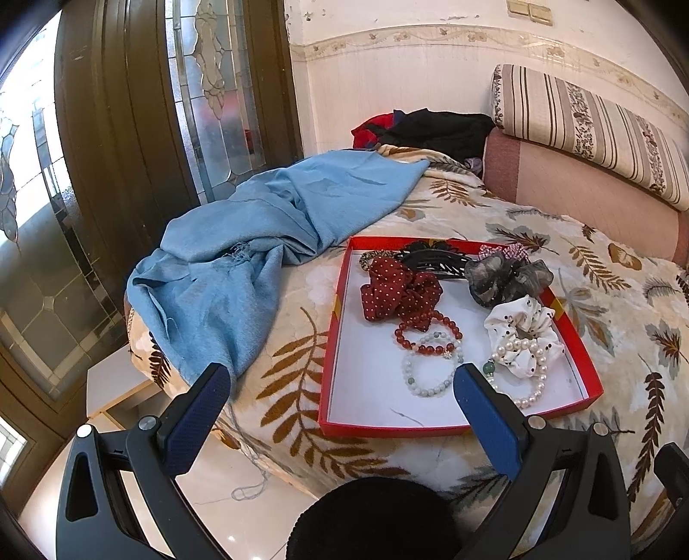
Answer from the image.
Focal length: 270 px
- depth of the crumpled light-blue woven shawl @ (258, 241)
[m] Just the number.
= 0.33
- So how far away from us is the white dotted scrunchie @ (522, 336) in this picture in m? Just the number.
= 0.22
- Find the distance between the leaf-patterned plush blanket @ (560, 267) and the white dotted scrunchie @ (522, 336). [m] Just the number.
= 0.22
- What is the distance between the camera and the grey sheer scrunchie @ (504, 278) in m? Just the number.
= 0.25
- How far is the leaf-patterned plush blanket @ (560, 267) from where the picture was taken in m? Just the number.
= 0.33
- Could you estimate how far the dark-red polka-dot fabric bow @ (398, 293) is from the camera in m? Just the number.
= 0.25
